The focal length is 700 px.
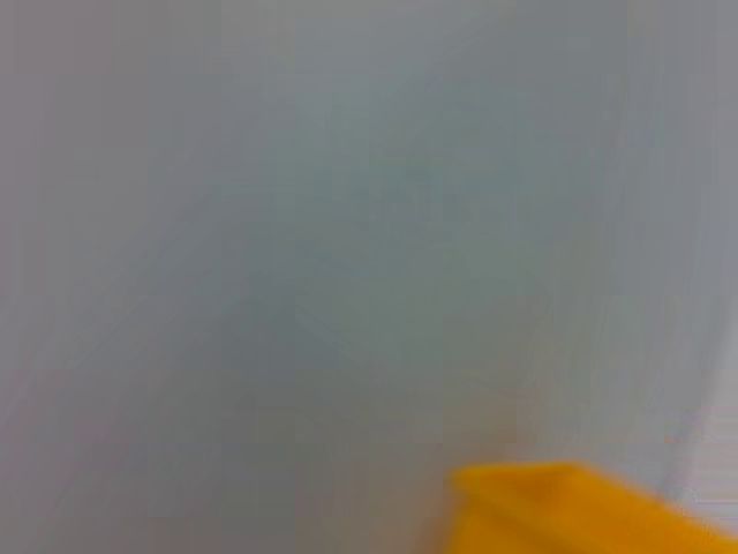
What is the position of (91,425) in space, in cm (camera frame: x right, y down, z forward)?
(-11.7, 6.3, 30.8)

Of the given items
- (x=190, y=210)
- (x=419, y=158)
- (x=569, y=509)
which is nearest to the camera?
(x=190, y=210)

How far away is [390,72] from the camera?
0.37 metres

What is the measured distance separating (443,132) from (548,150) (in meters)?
0.11

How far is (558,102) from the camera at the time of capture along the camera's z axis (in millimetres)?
472

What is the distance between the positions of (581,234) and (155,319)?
34.2 centimetres

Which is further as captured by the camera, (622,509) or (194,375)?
(622,509)

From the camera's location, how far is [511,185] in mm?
459

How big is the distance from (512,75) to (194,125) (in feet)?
0.72

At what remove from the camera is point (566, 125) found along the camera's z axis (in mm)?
484

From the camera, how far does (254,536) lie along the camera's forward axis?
0.39 metres

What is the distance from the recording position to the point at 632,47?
1.695 feet

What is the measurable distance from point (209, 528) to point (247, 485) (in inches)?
1.09

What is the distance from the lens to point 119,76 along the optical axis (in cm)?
27.8

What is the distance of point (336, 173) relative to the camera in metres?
0.36

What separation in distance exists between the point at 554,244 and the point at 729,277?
1.166ft

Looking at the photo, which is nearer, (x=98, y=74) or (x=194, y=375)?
(x=98, y=74)

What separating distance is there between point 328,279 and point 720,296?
1.805 feet

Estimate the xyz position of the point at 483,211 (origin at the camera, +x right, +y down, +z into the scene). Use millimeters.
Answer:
(78, -43, 447)

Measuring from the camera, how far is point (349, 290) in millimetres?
386

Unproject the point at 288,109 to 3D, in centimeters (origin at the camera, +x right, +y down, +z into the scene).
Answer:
(-3.4, -8.1, 33.2)

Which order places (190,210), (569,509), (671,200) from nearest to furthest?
(190,210) < (569,509) < (671,200)

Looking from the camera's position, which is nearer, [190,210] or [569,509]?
[190,210]
